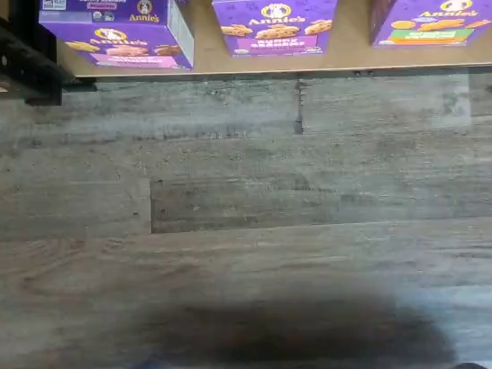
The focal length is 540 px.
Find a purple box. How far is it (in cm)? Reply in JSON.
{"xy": [119, 25], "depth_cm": 59.3}
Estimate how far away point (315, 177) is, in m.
0.839
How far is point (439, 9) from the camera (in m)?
0.636
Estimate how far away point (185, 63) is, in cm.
75.1
